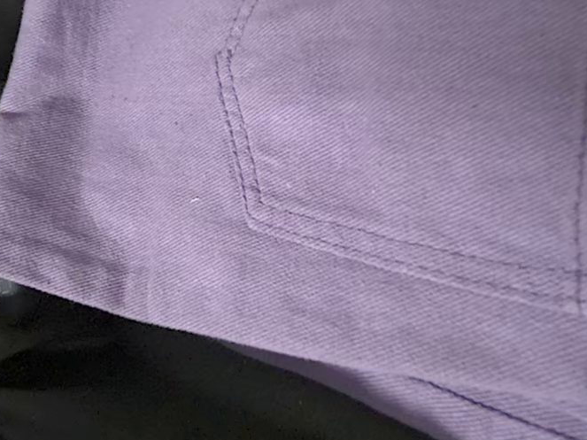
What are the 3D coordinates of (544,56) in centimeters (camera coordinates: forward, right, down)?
(16.3, 6.5, -4.1)

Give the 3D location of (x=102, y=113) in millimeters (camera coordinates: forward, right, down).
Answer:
(255, -86, -44)

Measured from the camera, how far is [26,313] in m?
0.260

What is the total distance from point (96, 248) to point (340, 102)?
0.385 feet

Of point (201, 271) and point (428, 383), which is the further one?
point (201, 271)

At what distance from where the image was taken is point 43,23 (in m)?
0.246

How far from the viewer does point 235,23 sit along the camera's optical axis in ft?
0.717

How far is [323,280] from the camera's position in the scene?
0.660 feet

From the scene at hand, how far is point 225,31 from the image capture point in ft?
0.725

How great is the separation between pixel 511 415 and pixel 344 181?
3.07 inches

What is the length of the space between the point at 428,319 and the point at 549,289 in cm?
3.3

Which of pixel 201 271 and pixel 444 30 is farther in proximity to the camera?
pixel 201 271

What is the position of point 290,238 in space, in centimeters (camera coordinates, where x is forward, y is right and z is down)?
(20.8, -0.2, 0.5)

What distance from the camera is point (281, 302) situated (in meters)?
0.207

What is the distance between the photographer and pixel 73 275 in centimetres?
23.8

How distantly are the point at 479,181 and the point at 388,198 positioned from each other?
1.07 inches

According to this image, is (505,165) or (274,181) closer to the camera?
(505,165)

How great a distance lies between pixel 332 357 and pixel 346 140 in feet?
0.210

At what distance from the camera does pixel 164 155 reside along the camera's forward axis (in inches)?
9.33

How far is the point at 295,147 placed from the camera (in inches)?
8.17

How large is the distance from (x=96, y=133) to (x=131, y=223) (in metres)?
0.044

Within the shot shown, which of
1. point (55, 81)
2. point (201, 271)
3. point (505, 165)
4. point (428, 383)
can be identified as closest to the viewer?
point (505, 165)

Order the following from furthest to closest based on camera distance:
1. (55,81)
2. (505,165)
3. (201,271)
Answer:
1. (55,81)
2. (201,271)
3. (505,165)
